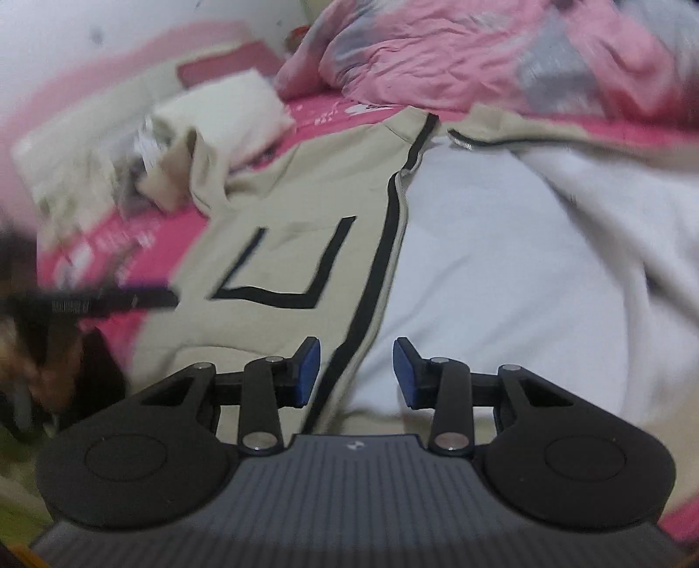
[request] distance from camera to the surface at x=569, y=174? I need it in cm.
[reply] Around 25.2 cm.
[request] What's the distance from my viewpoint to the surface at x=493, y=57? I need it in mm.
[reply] Estimated at 493 mm.
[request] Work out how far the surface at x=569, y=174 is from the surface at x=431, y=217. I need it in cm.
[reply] It comes to 14.5 cm.
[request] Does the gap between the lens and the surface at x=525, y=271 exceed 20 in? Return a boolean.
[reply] false
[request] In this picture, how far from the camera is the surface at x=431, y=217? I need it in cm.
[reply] About 29.3 cm from the camera.
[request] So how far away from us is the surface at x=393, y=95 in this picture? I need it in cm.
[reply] 69.5 cm or so.
